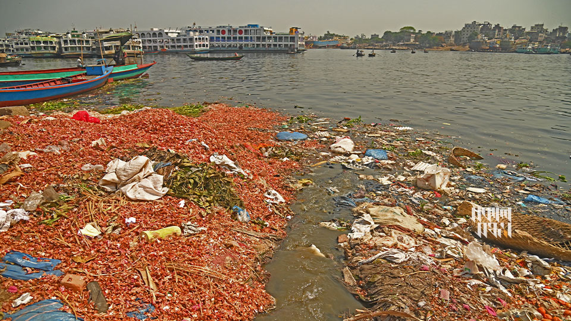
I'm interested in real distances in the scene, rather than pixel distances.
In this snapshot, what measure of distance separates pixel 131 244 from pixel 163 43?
8705 cm

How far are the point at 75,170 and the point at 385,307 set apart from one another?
4961mm

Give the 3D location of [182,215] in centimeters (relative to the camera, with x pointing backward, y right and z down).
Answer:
(-442, -149, 79)

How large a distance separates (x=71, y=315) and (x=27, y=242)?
1.29m

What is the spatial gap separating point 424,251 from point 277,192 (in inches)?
117

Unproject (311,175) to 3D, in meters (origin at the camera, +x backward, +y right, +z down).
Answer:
(-7.62, 0.64, 0.36)

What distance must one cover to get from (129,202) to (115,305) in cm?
175

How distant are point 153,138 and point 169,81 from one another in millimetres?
22880

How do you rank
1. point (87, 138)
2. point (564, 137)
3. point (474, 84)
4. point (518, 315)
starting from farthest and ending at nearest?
1. point (474, 84)
2. point (564, 137)
3. point (87, 138)
4. point (518, 315)

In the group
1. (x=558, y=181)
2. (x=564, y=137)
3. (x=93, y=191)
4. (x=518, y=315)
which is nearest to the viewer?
(x=518, y=315)

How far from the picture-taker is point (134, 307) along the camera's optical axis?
3.03 meters

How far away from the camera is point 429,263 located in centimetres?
427

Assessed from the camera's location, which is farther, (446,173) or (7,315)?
(446,173)

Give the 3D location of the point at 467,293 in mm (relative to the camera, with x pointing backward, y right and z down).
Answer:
(-3814, 2269, 1654)

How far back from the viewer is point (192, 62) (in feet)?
164

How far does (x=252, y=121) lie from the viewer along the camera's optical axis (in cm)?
1231

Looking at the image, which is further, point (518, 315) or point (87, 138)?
point (87, 138)

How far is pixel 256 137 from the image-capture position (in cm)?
998

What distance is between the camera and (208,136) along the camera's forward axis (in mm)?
7035

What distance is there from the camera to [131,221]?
4039 millimetres

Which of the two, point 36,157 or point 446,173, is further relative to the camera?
point 446,173

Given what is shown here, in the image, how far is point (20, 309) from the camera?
268 centimetres

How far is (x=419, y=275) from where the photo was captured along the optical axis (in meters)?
4.03
